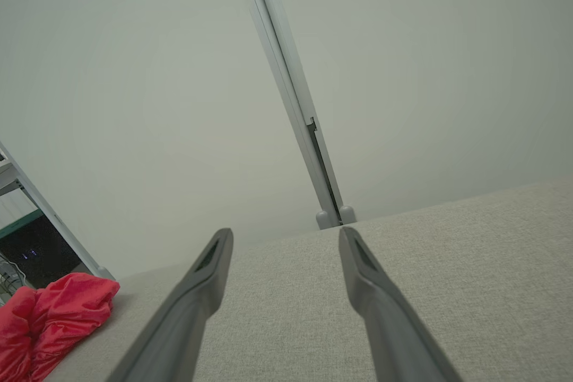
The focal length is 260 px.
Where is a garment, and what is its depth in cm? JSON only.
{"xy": [32, 318], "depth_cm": 37.6}
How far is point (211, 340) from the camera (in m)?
0.290
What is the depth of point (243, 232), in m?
0.849
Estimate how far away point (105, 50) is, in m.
0.649
